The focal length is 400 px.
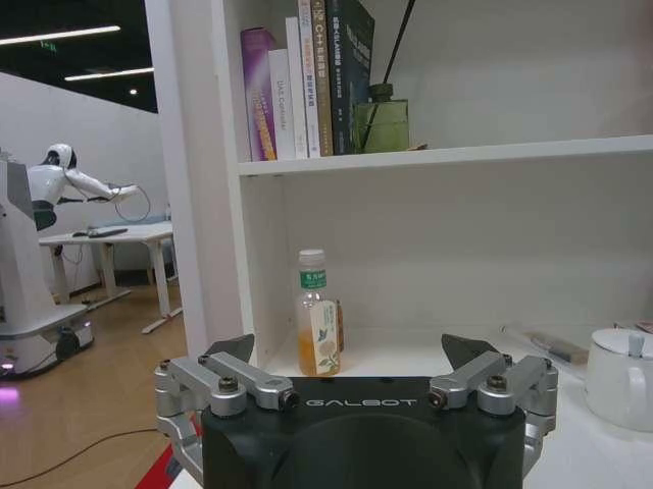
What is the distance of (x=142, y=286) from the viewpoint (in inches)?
174.80

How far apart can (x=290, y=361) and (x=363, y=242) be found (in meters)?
0.279

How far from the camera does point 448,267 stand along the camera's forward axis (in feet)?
2.652

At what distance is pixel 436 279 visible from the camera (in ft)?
2.678

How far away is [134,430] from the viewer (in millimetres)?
1818

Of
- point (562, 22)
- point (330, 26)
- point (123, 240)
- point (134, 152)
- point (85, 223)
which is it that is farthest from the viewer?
point (134, 152)

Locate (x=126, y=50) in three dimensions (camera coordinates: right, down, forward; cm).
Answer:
(-303.0, -302.0, 598.9)

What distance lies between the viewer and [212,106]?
0.833 metres

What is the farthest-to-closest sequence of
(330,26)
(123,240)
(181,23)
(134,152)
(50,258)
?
(134,152), (50,258), (123,240), (181,23), (330,26)

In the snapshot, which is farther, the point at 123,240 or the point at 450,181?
the point at 123,240

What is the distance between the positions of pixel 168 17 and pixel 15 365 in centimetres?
245.6

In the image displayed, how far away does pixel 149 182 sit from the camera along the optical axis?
537.8 centimetres

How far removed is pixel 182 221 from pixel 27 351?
2.172 meters

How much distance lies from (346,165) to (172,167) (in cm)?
46.7

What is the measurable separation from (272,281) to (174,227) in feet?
0.973

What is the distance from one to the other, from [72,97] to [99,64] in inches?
76.19

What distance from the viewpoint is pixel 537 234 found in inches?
30.28

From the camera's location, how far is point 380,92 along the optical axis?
654 millimetres

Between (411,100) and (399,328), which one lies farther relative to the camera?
(399,328)

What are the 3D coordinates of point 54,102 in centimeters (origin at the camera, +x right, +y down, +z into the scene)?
(-277.6, -151.3, 405.0)

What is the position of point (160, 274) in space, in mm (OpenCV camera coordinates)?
(-1304, 188, 3134)

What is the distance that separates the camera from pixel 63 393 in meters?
2.192
